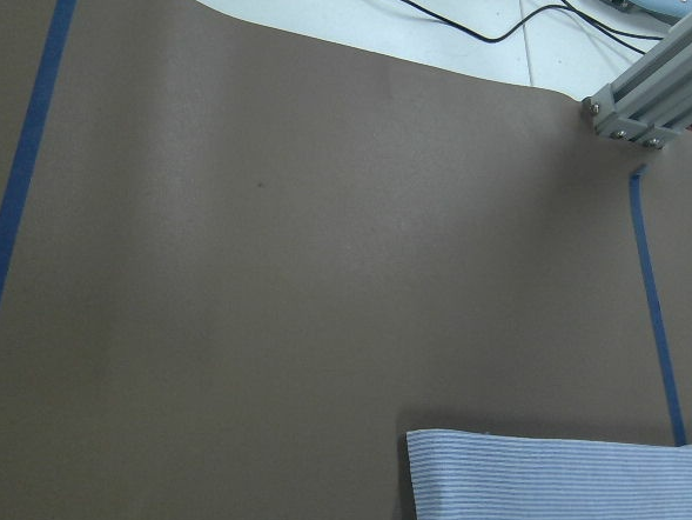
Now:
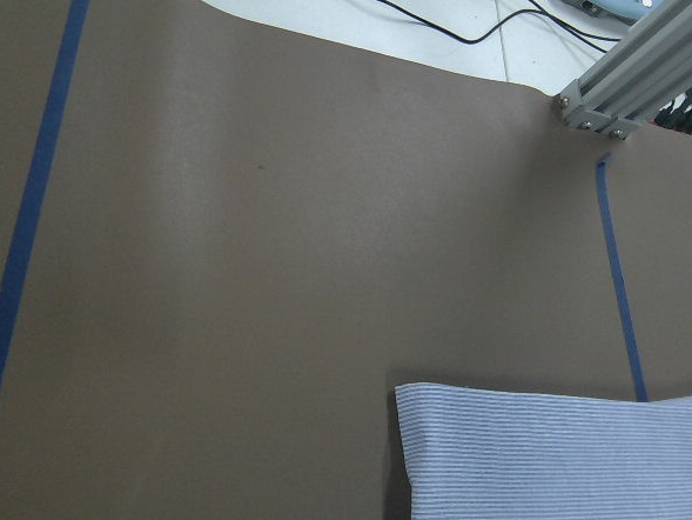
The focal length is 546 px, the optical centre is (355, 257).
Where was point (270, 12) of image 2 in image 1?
[278, 10]
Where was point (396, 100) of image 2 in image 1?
[411, 108]
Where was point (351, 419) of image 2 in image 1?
[357, 468]
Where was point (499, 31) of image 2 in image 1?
[523, 28]
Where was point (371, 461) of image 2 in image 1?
[379, 517]
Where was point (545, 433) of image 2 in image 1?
[573, 481]
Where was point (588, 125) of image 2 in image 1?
[621, 134]
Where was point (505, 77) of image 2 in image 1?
[529, 78]
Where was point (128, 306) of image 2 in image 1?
[111, 344]
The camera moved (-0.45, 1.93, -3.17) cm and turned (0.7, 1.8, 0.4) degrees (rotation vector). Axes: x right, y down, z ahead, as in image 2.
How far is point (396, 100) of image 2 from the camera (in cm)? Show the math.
Match in image 1: (411, 108)
Lens distortion: small
With the camera's turn undone = (411, 108) rotated by (-0.7, -1.8, -0.4) degrees = (393, 115)
Parallax in y = 115 − 100 = 15 px
Pixels from centre = 115 − 257 = -142 px
Depth = (focal length × move down − pixels from centre × move ahead) / parallax = (546 × 1.93 − (-142) × (-3.17)) / 15 = (1053.78 − 450.14) / 15 = 603.64 / 15 = 40.2 cm
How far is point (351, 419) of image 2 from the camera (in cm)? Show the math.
Match in image 1: (357, 468)
Lens distortion: small
With the camera's turn undone = (357, 468) rotated by (-0.7, -1.8, -0.4) degrees = (341, 476)
Parallax in y = 476 − 419 = 57 px
Pixels from centre = 476 − 257 = 219 px
Depth = (focal length × move down − pixels from centre × move ahead) / parallax = (546 × 1.93 − 219 × (-3.17)) / 57 = (1053.78 − (-694.23)) / 57 = 1748.01 / 57 = 30.7 cm
